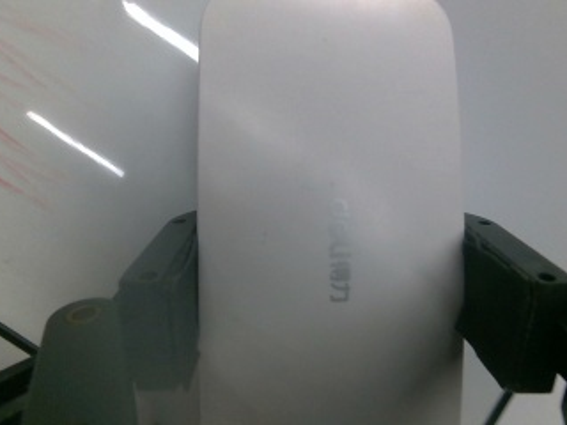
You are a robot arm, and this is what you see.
> does the camera sit more than 20 centimeters from the point at column 342, row 379
nope
> How far does the camera sit from the point at column 374, row 254 (centimeters)? Number only.
8.0
> Depth-wise, how much farther is the point at column 495, row 30 than the point at column 394, row 153 (centimeters)? Number only.
3.9
> How far does the camera sit from the point at column 429, row 289 (centimeters)? Number only.
8.0
